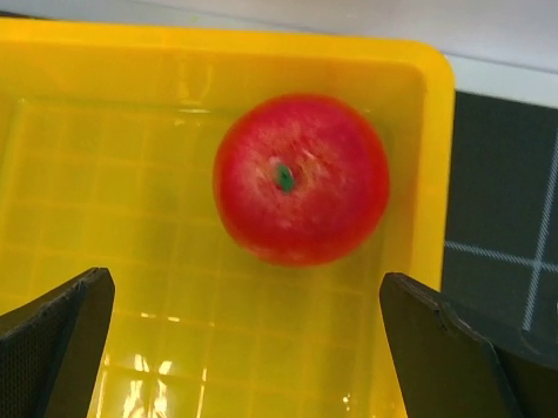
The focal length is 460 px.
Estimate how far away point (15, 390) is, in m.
0.088
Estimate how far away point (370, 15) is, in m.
0.241
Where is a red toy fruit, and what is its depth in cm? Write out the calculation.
Position in the image: (301, 170)
Opposite edges: (214, 179), (388, 179)
Size in the image = 388 - 214 = 174 px
True size ≈ 7.0 cm
Depth = focal length * true size / size in the image = 460 * 7.0 / 174 = 18.5 cm
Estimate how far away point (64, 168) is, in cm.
25.9
